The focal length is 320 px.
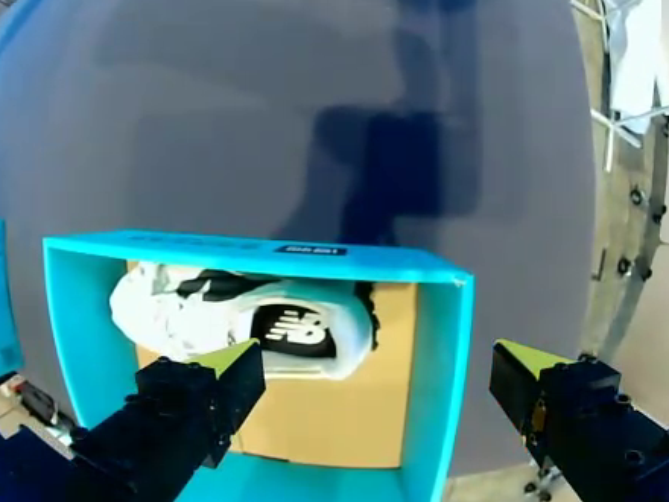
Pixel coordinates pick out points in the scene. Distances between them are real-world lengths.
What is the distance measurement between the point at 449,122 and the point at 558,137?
14.8cm

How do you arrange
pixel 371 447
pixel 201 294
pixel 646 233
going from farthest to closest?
1. pixel 646 233
2. pixel 371 447
3. pixel 201 294

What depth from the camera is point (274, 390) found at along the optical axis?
0.352 metres

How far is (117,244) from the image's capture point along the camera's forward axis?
0.214 metres

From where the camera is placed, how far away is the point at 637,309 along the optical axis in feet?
3.184

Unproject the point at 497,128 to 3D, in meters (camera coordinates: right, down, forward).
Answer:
(0.182, -0.137, 0.309)

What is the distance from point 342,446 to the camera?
35.5cm

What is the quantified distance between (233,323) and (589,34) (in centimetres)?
179.7

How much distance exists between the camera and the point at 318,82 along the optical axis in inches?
12.53

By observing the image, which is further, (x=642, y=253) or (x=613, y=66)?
(x=642, y=253)

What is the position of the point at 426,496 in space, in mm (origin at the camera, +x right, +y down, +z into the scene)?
(74, 232, 227)

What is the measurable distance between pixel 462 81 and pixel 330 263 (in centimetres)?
26.8

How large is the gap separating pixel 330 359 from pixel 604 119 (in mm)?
1512

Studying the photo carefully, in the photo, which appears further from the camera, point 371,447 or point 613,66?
point 613,66

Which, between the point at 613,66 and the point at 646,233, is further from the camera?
the point at 646,233

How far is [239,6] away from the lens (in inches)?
12.33

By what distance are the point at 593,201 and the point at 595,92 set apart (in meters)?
1.220

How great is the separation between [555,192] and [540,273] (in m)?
0.100

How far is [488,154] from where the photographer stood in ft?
1.029

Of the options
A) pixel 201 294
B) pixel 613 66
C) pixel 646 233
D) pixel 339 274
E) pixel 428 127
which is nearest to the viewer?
pixel 339 274

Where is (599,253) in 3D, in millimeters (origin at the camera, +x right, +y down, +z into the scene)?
(1119, 37, 1030)

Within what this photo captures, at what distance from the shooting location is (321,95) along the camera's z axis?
1.048ft

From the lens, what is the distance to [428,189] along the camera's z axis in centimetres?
32.3
